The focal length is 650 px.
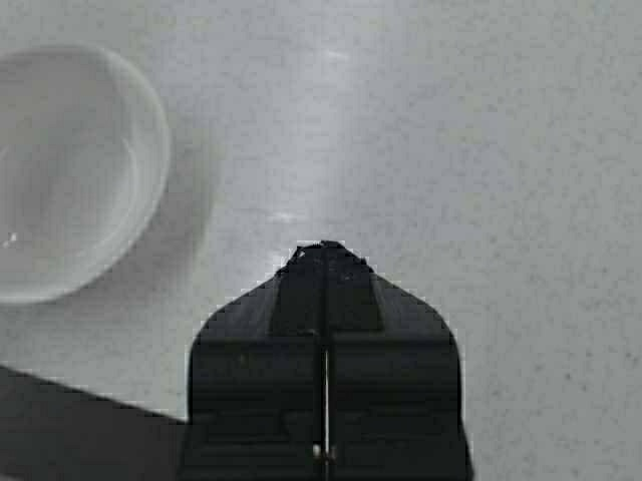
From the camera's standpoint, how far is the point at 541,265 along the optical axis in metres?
0.335

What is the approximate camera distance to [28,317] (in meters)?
0.359

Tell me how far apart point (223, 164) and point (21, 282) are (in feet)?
0.402

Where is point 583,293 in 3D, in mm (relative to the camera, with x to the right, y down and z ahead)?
(120, 35, 329)

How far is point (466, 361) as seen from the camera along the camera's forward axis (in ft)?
1.075

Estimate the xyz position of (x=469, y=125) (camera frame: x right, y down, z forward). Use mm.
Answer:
(67, -55, 357)

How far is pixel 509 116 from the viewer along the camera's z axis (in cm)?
35.5

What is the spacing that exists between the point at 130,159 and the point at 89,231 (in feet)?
0.152

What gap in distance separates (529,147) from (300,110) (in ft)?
0.426

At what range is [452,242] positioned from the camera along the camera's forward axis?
34.4 cm

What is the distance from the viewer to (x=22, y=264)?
0.348 m

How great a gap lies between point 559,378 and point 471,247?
0.079m

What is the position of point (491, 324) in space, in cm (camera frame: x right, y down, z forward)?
(7.3, 5.1, 33.1)

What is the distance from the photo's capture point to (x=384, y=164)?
0.358m

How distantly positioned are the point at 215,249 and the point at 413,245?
110 mm

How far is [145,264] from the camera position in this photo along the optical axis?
0.361 m

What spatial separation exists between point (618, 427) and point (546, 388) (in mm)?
38

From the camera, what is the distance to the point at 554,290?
1.087 ft
